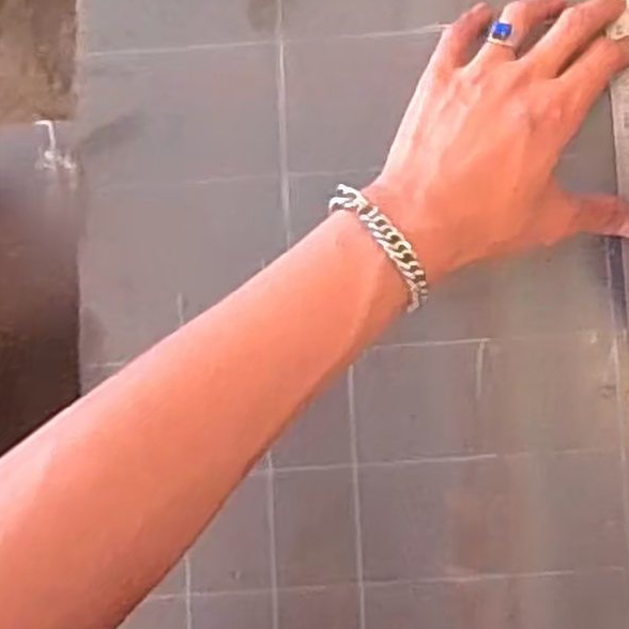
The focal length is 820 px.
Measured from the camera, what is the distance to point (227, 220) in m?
0.467

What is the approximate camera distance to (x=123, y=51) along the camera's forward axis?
0.459 meters

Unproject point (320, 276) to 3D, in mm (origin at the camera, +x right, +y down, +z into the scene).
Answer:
(4, -16, 314)

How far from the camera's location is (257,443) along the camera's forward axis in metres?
0.294

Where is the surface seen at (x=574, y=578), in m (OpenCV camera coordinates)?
(0.136, 0.133, 0.433)

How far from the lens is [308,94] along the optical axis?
17.71 inches

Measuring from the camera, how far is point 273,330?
299 mm

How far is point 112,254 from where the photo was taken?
47.2 centimetres

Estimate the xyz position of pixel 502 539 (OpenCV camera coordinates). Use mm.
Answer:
(100, 114, 442)

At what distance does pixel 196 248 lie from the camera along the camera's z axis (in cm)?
47.0

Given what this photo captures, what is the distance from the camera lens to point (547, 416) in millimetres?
432

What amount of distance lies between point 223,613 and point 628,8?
1.257 feet

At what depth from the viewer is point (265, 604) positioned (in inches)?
18.24
